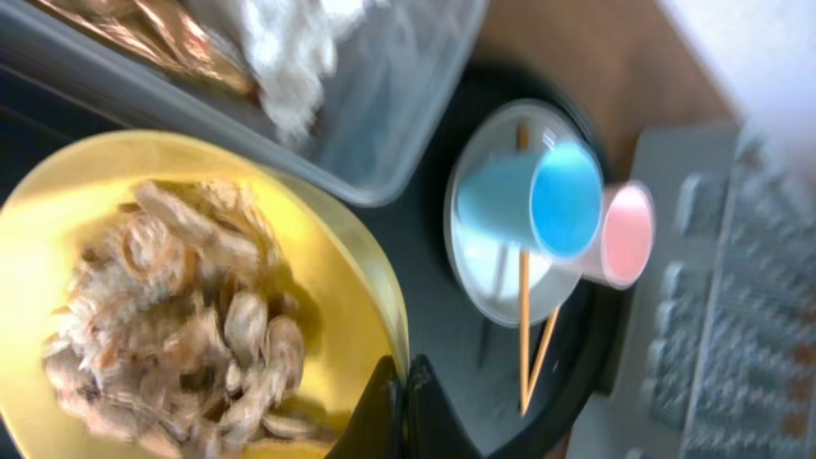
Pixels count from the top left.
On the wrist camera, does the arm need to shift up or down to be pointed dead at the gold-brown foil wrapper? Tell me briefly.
That's a move up.
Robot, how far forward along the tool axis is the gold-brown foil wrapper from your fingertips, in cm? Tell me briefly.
14 centimeters in the pointing direction.
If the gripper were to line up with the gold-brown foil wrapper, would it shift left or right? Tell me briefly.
Left for the gold-brown foil wrapper.
